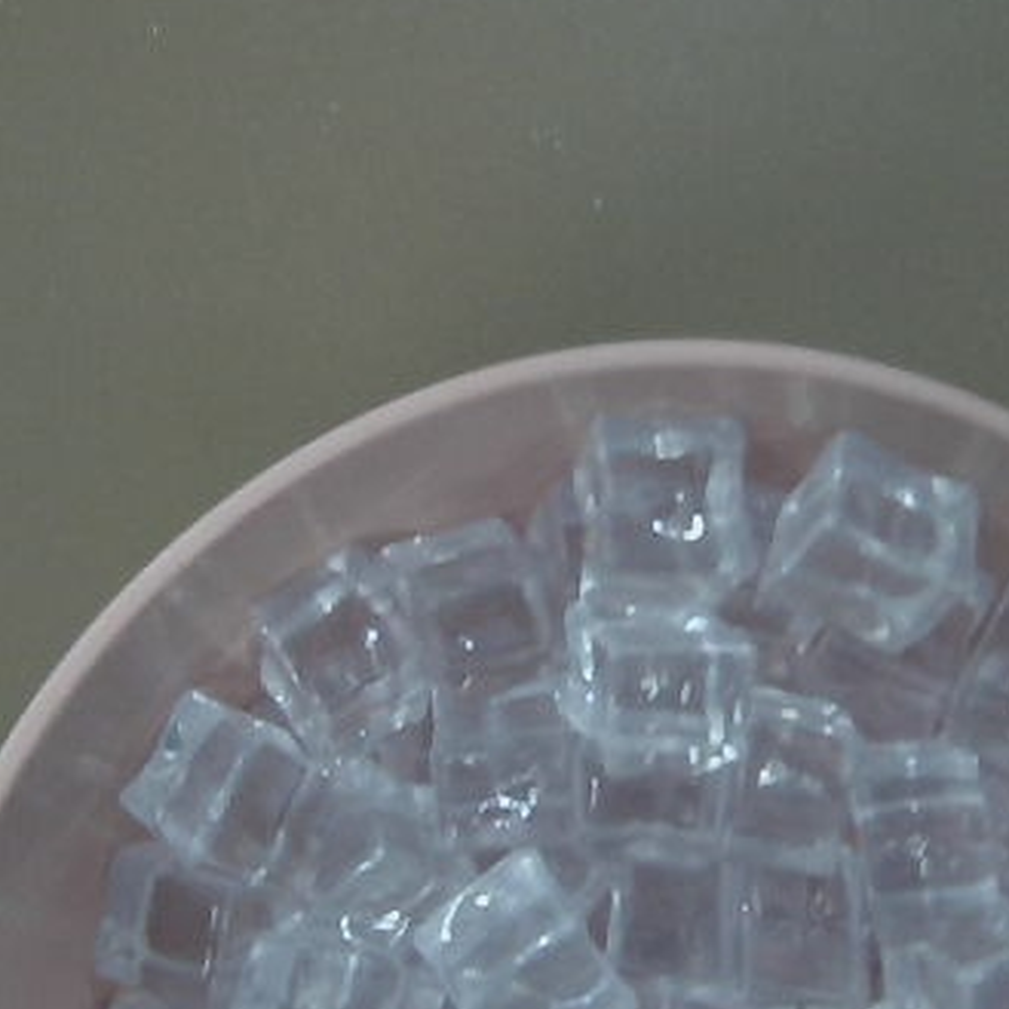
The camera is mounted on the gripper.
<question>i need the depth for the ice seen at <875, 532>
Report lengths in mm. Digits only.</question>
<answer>207</answer>
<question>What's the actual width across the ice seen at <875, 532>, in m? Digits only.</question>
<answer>0.029</answer>
